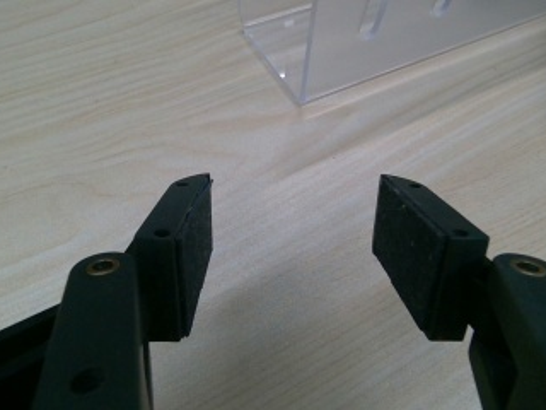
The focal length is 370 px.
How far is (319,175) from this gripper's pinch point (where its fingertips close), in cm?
5.5

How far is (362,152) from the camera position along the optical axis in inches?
6.58

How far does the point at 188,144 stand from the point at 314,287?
3.31 inches

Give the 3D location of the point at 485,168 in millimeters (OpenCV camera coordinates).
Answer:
(95, -16, 165)

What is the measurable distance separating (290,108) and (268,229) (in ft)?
0.218

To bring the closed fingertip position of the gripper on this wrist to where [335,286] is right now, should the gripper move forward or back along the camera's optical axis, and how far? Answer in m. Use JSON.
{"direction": "forward", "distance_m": 0.027}

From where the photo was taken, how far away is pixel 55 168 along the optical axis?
6.19 inches

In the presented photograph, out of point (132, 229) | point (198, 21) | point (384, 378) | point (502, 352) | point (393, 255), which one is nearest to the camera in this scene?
point (502, 352)

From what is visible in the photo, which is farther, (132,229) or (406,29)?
(406,29)

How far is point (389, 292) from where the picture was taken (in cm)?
13.5

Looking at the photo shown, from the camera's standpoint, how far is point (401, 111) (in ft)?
0.594

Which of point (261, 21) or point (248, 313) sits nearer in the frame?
point (248, 313)

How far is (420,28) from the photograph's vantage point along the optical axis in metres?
0.175

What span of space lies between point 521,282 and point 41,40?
23.9cm

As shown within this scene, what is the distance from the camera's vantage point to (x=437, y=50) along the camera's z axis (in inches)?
7.83

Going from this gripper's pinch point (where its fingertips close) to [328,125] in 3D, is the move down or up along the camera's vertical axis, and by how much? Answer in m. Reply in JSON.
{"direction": "up", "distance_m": 0.033}

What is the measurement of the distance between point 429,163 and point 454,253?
0.346ft

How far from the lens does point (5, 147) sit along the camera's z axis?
0.162 m

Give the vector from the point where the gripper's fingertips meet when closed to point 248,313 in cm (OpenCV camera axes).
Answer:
(-1.3, 4.2, 2.2)

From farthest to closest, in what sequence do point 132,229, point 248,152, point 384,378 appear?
point 248,152 → point 132,229 → point 384,378

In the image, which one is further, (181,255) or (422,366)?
(422,366)

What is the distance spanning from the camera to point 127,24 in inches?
8.16

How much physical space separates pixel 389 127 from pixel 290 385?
0.398ft

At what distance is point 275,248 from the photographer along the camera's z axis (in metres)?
0.142

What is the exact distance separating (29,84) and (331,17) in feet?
0.488

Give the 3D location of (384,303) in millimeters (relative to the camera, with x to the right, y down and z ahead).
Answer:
(40, 35, 132)

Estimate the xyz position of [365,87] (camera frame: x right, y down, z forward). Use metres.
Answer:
(0.047, -0.059, 0.188)
